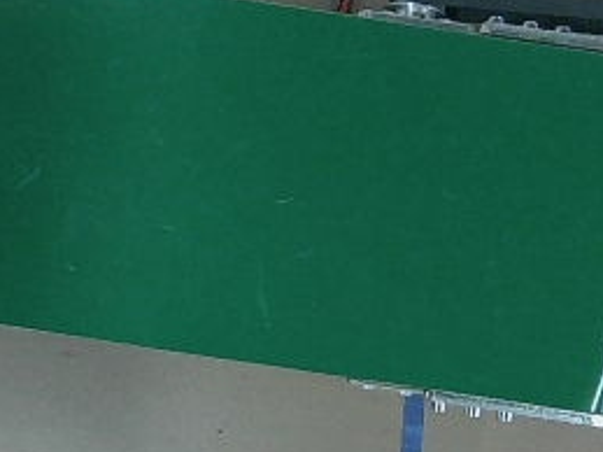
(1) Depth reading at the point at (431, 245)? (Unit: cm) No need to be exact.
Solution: 45 centimetres.
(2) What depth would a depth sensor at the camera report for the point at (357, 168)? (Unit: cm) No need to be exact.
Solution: 45 centimetres.
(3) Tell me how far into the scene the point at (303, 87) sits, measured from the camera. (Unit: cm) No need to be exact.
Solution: 45 centimetres.
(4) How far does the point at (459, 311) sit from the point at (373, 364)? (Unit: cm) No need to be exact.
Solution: 4 centimetres.
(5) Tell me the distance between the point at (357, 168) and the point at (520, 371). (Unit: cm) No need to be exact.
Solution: 11 centimetres.
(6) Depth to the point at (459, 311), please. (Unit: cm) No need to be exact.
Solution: 45 centimetres.
